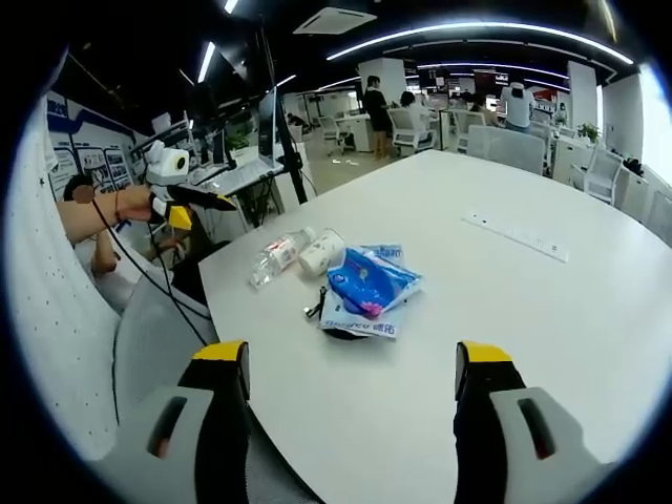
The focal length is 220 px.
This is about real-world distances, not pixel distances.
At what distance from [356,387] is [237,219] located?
181.4cm

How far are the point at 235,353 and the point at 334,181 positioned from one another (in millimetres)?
3253

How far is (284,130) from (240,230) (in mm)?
1343

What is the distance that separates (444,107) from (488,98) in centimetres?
78.9

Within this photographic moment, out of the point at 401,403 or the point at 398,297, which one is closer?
the point at 401,403

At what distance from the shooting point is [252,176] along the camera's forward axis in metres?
0.597

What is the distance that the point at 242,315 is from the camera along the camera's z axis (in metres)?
0.362

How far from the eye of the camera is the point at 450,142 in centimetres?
349.4

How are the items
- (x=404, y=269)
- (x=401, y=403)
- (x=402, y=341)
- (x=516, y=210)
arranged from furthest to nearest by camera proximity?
1. (x=516, y=210)
2. (x=404, y=269)
3. (x=402, y=341)
4. (x=401, y=403)

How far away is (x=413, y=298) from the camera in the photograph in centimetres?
33.8

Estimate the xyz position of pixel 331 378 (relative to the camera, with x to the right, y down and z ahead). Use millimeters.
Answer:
(-22, 175, 251)

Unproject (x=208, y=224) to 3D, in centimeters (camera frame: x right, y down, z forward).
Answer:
(-116.8, -16.9, 158.3)

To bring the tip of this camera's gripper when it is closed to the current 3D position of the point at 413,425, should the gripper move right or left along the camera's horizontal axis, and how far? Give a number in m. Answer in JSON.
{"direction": "right", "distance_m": 0.063}

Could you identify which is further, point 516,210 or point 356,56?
point 356,56

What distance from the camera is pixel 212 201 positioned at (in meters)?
0.355

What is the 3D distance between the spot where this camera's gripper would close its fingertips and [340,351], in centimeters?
18.4

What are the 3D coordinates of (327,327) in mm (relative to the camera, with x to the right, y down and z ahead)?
(-27, 106, 269)

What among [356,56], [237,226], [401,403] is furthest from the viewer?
[356,56]

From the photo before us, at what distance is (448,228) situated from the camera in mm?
474

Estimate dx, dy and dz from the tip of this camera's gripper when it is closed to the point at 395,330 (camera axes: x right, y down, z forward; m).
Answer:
(0.048, 0.052, 0.132)

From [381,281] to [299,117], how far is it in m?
5.924

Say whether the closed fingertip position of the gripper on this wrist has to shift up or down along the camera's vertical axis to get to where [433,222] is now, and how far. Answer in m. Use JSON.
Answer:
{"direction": "up", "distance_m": 0.109}

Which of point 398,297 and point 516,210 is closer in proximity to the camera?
point 398,297

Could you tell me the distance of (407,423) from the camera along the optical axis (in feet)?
0.604

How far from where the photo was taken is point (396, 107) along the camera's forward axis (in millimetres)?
2695

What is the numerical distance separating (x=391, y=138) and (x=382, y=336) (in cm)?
368.7

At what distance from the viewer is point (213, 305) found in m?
0.392
